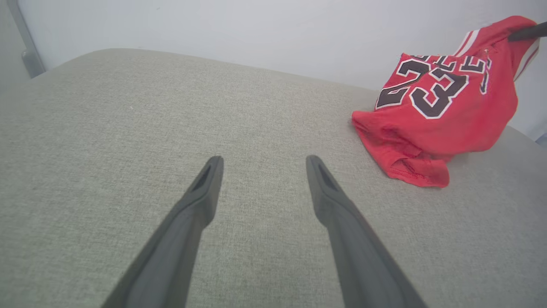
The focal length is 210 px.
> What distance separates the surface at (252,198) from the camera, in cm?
19.1 cm
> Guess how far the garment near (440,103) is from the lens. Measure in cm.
23.3 cm
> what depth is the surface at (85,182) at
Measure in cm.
17.3 cm
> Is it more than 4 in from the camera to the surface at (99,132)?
Yep
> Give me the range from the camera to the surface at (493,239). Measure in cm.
20.8 cm
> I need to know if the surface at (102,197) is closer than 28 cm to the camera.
Yep
